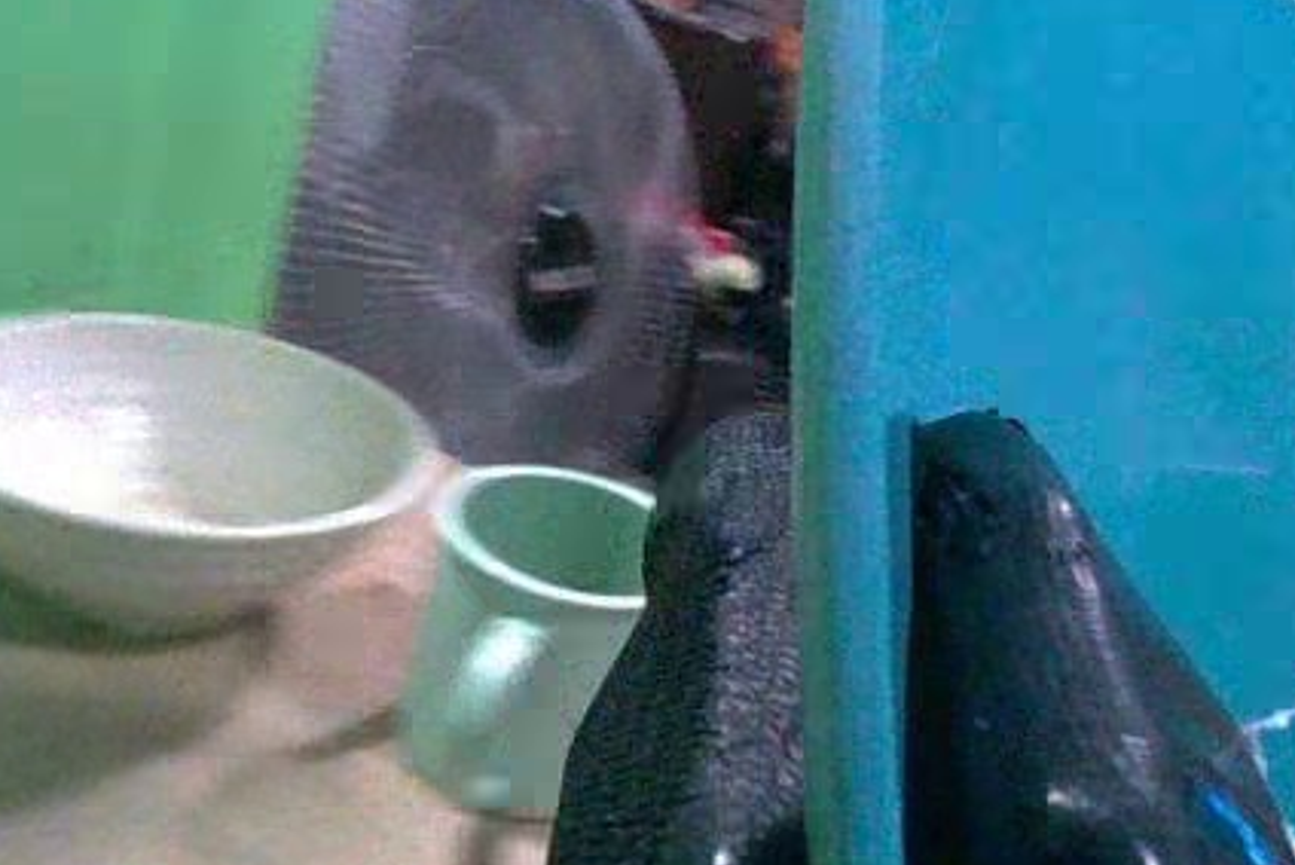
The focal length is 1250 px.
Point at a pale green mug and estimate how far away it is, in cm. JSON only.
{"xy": [493, 747], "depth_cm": 36.0}
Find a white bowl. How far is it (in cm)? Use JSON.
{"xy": [160, 472], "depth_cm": 45.1}
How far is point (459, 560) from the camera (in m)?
0.359
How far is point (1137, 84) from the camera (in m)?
0.131
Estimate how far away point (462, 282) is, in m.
0.776
